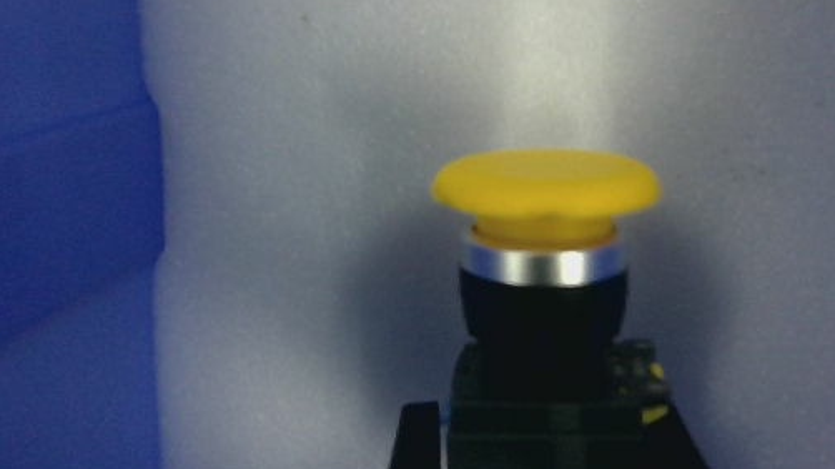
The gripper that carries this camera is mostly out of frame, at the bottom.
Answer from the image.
Question: How far is the yellow cap at pixel [531, 197] from where the fingertips are? (in cm)
Answer: 5.8

